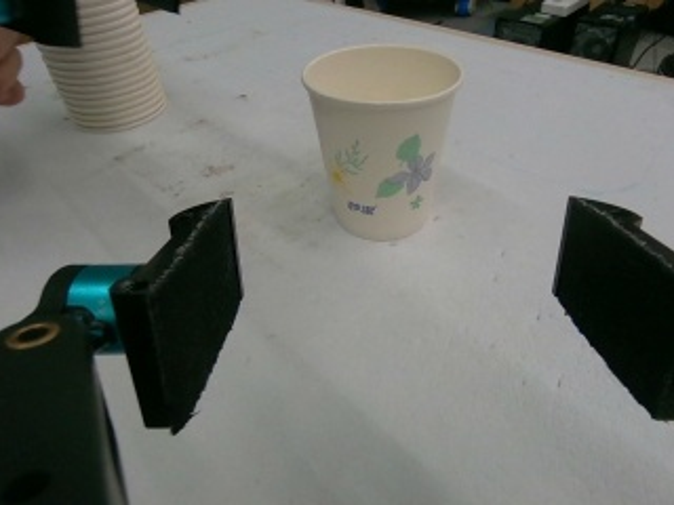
Question: Depth comparison between the spot at pixel (239, 350) and the spot at pixel (199, 384): which is farther? Tell me briefly.
Answer: The spot at pixel (239, 350) is deeper.

Question: Depth comparison between the spot at pixel (403, 152) and the spot at pixel (192, 36): which is farther? Tell me briefly.
Answer: The spot at pixel (192, 36) is deeper.

Question: Depth comparison between the spot at pixel (144, 453) and the spot at pixel (224, 129): which is farther? Tell me briefly.
Answer: The spot at pixel (224, 129) is deeper.

Question: How much distance separates the camera from the spot at pixel (601, 371)? Tell me briefly.
Answer: Approximately 0.18 m.

Question: How far from the spot at pixel (144, 453) is the spot at pixel (192, 36)? Tell me briefly.
Answer: Roughly 0.49 m.

Question: Straight-line distance, the spot at pixel (403, 152) to the spot at pixel (199, 384)? Tell me briefly.
Answer: That's roughly 0.14 m.

